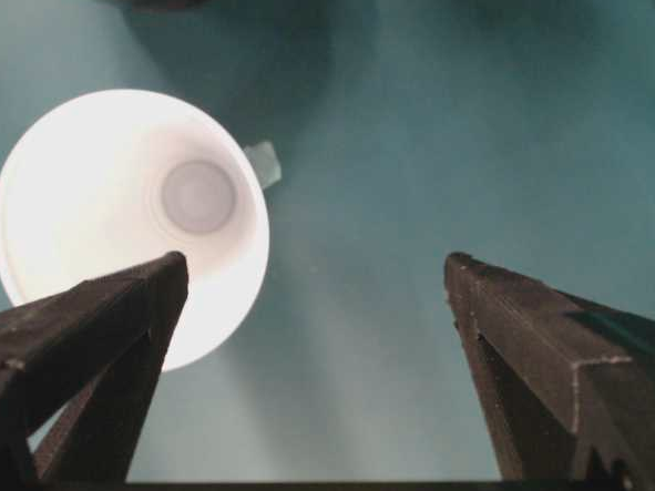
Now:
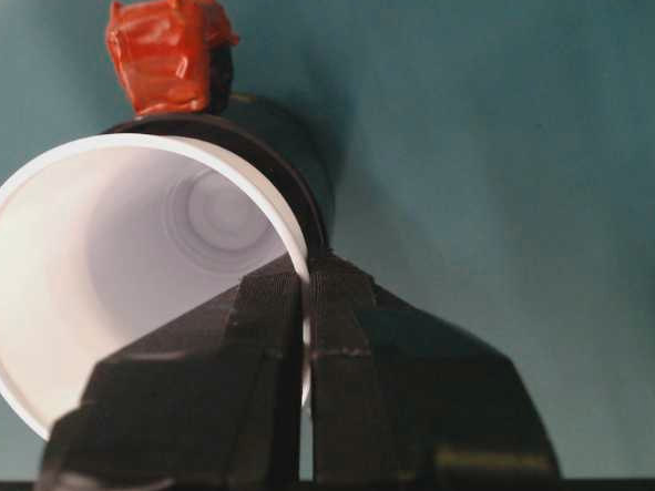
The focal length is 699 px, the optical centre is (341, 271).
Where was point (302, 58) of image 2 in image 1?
out of view
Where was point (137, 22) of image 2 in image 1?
out of view
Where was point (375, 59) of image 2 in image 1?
out of view
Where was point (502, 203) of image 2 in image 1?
out of view
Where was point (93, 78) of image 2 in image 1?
out of view
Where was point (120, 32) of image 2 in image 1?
out of view
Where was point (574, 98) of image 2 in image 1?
out of view
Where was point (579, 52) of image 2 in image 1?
out of view
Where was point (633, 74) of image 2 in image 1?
out of view
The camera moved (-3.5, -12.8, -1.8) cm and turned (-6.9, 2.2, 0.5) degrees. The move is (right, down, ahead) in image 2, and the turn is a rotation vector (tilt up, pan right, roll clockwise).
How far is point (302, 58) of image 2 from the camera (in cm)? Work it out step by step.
Same point in image 1: out of view, so can't triangulate
Depth ~ 22.2 cm
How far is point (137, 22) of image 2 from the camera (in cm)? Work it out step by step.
Same point in image 1: out of view, so can't triangulate
Depth ~ 15.8 cm
